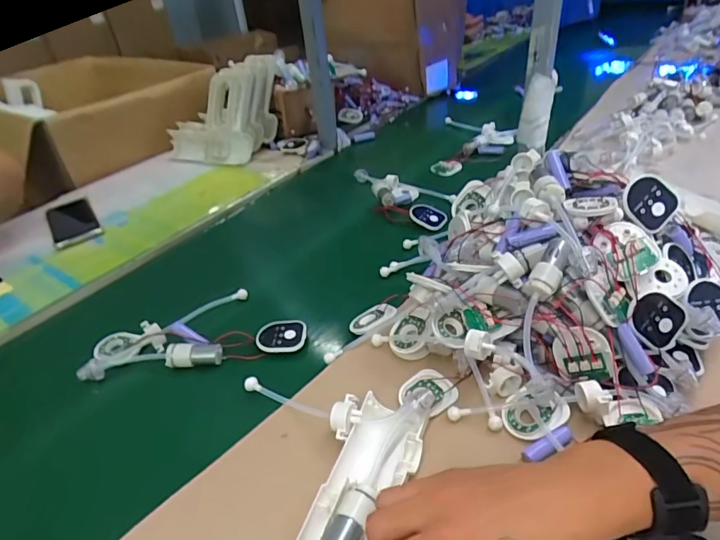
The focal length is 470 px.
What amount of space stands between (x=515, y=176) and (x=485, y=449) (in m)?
0.31

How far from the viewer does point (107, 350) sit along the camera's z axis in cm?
58.9

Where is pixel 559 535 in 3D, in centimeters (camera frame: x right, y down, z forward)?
(11.5, 15.4, 27.4)

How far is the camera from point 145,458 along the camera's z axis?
59.5 cm

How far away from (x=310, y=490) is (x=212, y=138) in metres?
0.81

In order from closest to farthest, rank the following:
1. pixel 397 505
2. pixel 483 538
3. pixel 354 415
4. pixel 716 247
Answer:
pixel 483 538 → pixel 397 505 → pixel 354 415 → pixel 716 247

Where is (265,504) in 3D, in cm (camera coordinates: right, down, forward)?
(-8.1, 20.2, 40.7)

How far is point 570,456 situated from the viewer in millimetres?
311

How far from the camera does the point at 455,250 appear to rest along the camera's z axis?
531 millimetres

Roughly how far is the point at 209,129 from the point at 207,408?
0.65 meters

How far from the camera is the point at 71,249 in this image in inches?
30.78

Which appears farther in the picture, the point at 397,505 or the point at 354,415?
the point at 354,415

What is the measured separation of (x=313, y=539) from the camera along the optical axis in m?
0.36

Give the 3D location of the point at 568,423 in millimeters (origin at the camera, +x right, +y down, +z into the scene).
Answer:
(188, 139, 428)

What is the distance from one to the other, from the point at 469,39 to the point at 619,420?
7.046 ft

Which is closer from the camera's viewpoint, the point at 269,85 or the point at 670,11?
the point at 269,85

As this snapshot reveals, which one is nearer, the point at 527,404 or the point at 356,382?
the point at 527,404

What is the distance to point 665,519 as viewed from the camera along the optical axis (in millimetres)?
281

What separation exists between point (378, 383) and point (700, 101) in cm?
100.4

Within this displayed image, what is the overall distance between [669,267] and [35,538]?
751 millimetres

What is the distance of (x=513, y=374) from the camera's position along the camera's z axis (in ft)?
1.52

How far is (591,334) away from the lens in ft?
1.43

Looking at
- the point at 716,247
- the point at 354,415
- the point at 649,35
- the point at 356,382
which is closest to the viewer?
the point at 354,415
